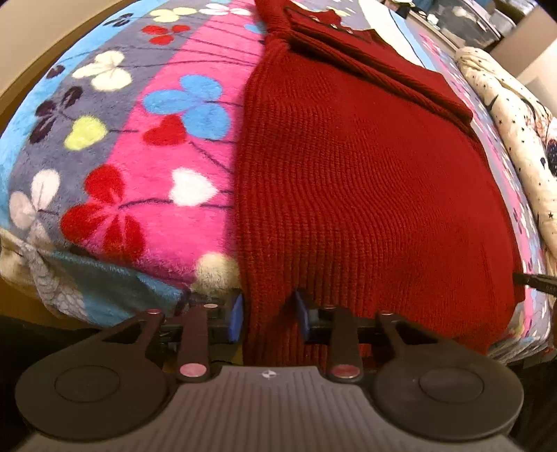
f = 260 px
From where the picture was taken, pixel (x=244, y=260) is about fifteen centimetres away.
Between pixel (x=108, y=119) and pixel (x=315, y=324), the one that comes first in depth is pixel (x=315, y=324).
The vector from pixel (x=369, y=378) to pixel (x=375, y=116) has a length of twenty-eight centimetres.
